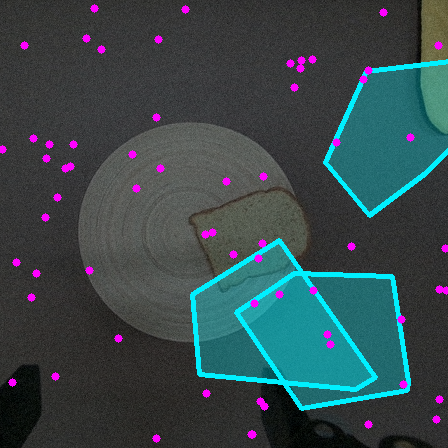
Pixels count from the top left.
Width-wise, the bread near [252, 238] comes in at 5.5 in.
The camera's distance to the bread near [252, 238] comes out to 19.6 in.
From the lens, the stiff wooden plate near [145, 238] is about 21.0 in away.
